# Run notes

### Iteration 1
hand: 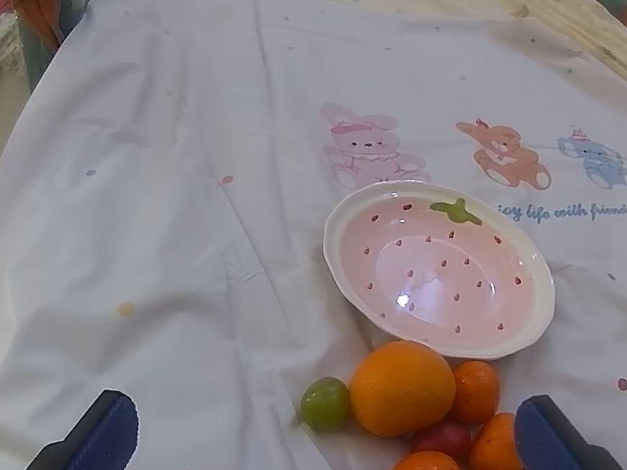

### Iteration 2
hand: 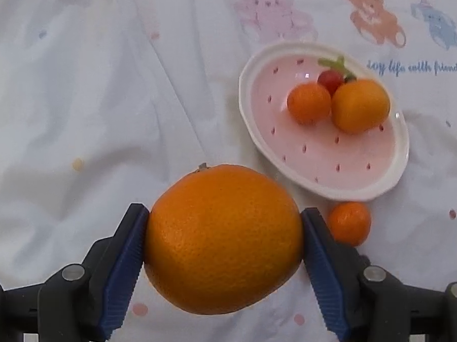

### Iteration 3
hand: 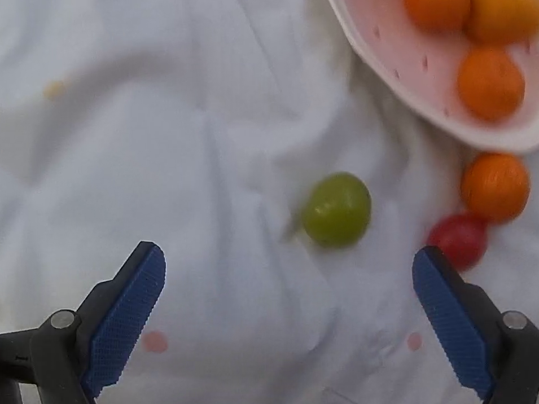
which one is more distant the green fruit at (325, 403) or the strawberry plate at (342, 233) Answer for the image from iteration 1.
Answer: The strawberry plate, by depth.
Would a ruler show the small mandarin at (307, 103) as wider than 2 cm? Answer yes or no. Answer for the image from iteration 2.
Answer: Yes
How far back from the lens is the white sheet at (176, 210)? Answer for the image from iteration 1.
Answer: About 35.3 cm.
